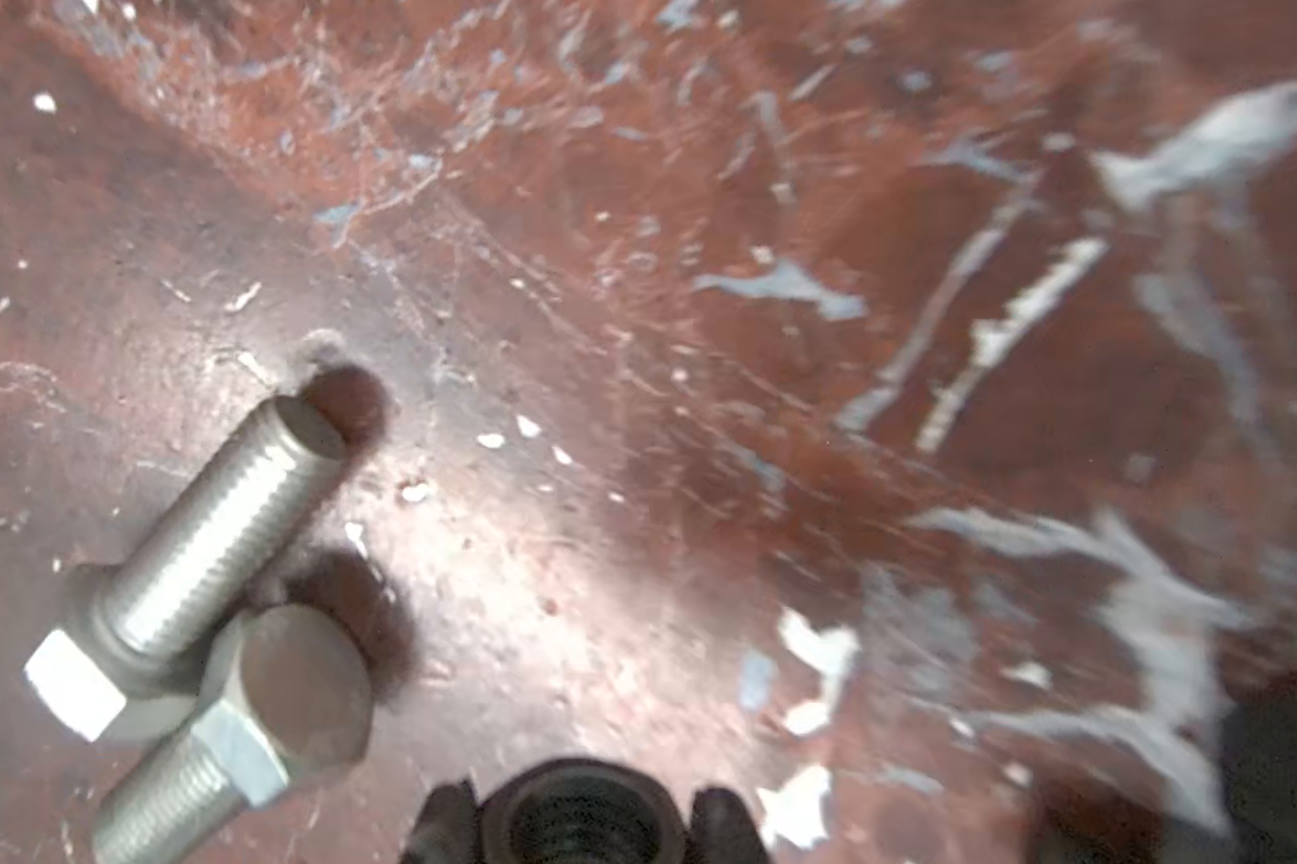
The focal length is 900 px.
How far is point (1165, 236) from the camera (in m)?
0.11
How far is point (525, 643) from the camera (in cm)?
13.7
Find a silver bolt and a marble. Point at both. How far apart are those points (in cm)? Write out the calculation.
Silver bolt: at (273, 732), depth ≈ 12.1 cm
Marble: at (1011, 55), depth ≈ 11.2 cm
Offset across the image ≈ 12.6 cm
Depth offset = 12.1 − 11.2 = 0.9 cm
Straight-line distance = √(offset across the image² + depth offset²) = √(12.6² + 0.9²) = 12.6 cm
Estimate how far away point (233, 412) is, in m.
0.14
